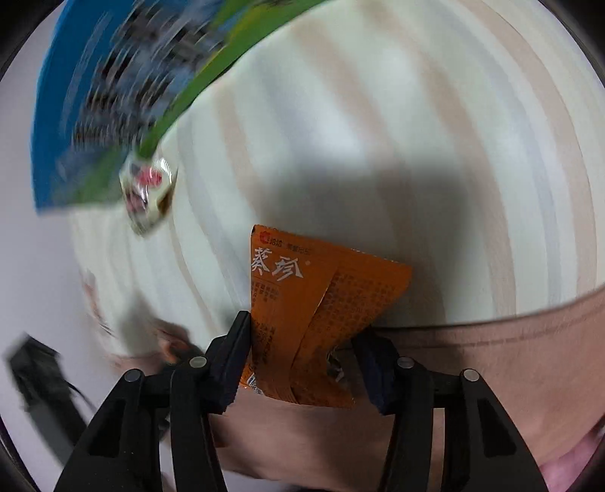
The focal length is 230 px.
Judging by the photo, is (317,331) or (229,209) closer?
(317,331)

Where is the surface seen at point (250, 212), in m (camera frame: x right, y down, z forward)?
(-0.027, -0.026, 0.130)

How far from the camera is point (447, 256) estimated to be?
0.09 m

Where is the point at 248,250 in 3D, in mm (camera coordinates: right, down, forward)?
(-30, -4, 135)

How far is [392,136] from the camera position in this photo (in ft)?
0.30

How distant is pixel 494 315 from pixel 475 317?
0.01 meters

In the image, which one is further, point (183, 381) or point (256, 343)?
point (256, 343)

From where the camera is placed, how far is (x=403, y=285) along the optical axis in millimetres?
88

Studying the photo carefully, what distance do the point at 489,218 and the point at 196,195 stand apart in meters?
0.17

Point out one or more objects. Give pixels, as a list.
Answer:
- orange snack packet (309, 302)

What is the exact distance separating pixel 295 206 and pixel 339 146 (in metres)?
0.04

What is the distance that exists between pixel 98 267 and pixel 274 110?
28.9 centimetres

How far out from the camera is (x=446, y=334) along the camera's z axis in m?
0.10

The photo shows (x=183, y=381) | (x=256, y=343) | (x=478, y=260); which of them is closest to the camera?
(x=183, y=381)

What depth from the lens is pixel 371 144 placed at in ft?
0.31

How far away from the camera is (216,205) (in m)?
0.14

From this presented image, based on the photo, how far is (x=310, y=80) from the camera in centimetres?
9.9

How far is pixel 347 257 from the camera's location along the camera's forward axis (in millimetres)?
93
